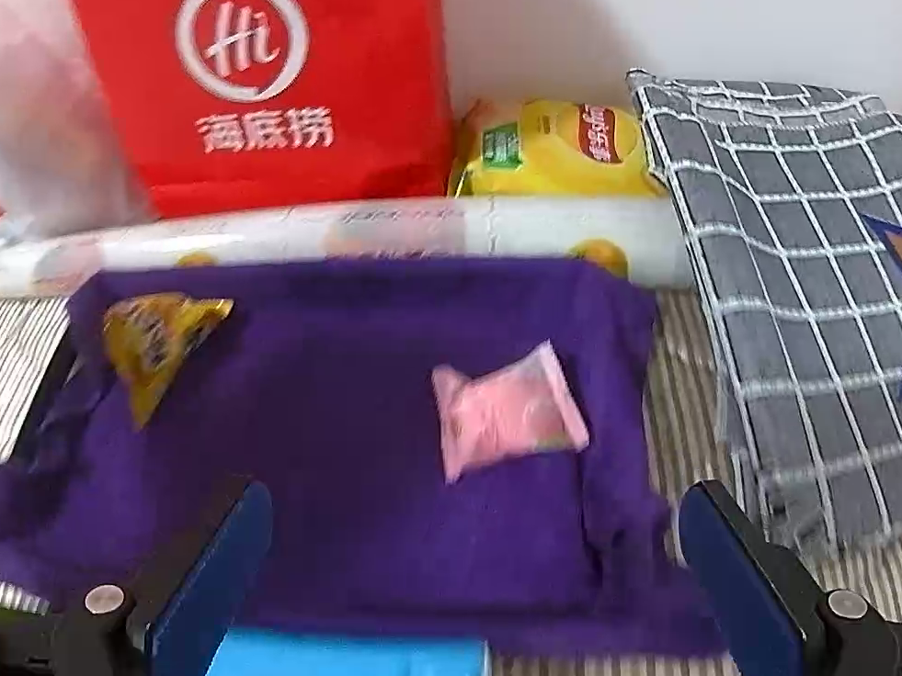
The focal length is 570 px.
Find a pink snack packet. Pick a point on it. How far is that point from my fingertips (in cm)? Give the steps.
Where the fingertips would meet: at (480, 487), depth ≈ 12.9 cm
Pink snack packet: at (511, 410), depth ≈ 26.8 cm
Forward = object depth - fingertip depth = 26.8 - 12.9 = 13.9 cm
Right of the fingertips ≈ 1.6 cm
Down from the fingertips ≈ 0.1 cm
Straight-line distance = √(forward² + right² + down²) = √(13.9² + 1.6² + 0.1²) = 14.0 cm
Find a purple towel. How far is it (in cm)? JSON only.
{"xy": [355, 442], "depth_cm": 28.2}
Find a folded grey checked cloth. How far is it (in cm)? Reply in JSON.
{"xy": [833, 276], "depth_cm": 29.1}
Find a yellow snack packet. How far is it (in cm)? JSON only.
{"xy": [157, 341], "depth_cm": 28.1}
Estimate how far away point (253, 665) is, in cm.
16.1
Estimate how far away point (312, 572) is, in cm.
23.7
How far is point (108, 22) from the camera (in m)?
0.255
